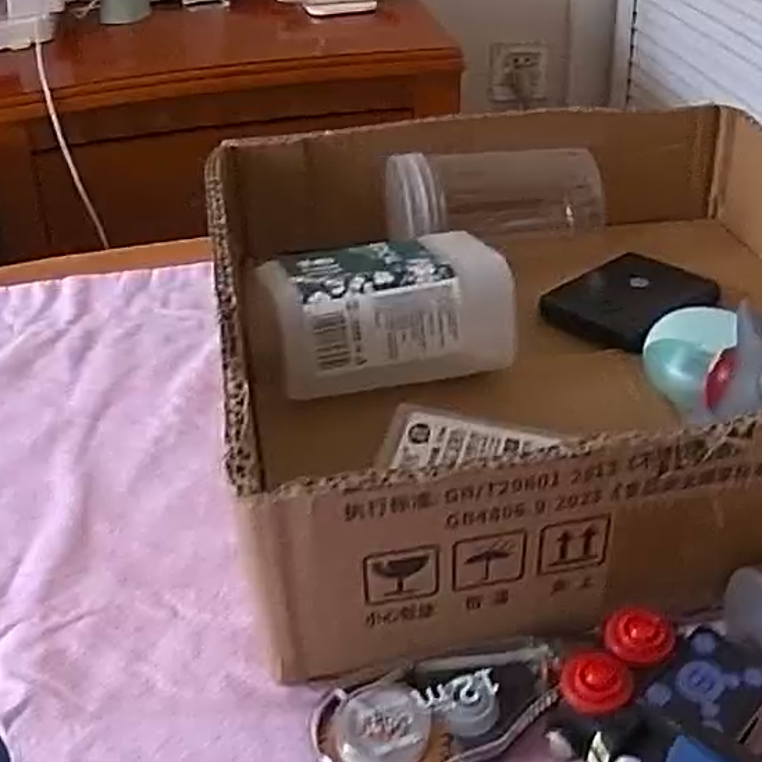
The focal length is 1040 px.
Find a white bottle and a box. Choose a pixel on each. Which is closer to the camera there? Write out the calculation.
White bottle: at (385, 312), depth ≈ 34.6 cm
Box: at (369, 569), depth ≈ 26.9 cm
Depths: 26.9 < 34.6
Closer: box
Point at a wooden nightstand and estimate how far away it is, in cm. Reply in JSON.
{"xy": [153, 92], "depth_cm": 90.2}
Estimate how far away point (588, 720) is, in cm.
25.9
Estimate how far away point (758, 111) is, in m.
1.011
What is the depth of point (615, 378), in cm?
37.9
